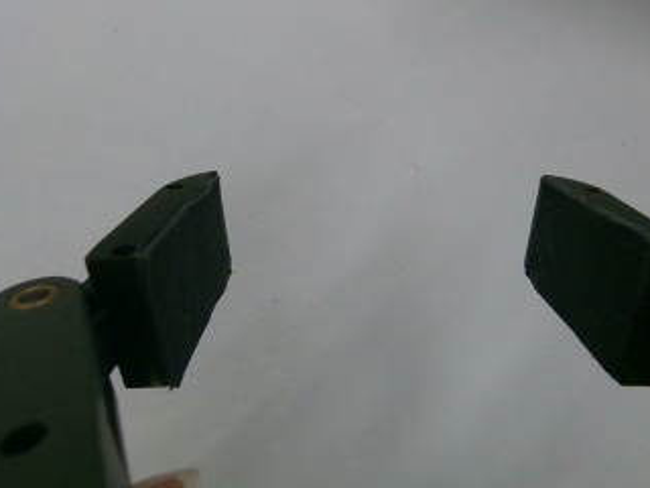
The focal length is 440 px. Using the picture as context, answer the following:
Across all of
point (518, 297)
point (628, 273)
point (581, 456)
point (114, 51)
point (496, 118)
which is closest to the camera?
point (628, 273)

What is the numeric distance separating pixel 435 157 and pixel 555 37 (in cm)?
11.9

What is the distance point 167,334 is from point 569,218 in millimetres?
85

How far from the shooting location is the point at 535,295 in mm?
172

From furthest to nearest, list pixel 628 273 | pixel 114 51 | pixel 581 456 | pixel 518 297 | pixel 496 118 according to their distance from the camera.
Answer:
pixel 114 51 → pixel 496 118 → pixel 518 297 → pixel 581 456 → pixel 628 273

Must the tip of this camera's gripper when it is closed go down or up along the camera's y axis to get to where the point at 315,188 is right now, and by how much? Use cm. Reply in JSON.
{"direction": "up", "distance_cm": 2.0}

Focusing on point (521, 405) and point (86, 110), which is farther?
point (86, 110)

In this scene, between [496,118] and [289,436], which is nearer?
[289,436]

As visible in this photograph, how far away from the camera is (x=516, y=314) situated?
0.169 m

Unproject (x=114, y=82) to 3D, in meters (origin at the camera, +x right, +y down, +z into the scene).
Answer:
(-0.107, -0.083, 0.232)

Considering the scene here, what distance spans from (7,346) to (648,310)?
0.334 feet

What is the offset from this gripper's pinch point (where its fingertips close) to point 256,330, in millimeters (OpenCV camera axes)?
(-37, 37, 61)

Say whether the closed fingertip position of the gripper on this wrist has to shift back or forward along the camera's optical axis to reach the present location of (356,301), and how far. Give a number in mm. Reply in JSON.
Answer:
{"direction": "forward", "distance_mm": 65}

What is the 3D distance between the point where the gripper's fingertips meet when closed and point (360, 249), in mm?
77

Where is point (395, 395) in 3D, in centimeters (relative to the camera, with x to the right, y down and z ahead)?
(2.5, 5.4, 15.5)

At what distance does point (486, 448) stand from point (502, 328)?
44mm

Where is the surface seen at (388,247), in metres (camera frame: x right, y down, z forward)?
(0.027, 0.001, 0.184)

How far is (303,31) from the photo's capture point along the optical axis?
249mm

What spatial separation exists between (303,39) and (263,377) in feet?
0.599

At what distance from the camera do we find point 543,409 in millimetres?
152

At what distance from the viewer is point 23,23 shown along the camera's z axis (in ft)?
0.834

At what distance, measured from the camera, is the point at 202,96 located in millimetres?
226

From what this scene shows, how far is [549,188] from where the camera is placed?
0.098 metres

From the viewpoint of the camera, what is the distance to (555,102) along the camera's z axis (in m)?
0.221

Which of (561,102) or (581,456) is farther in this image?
(561,102)

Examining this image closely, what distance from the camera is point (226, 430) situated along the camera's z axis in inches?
5.97

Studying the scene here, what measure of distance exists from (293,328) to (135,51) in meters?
0.178
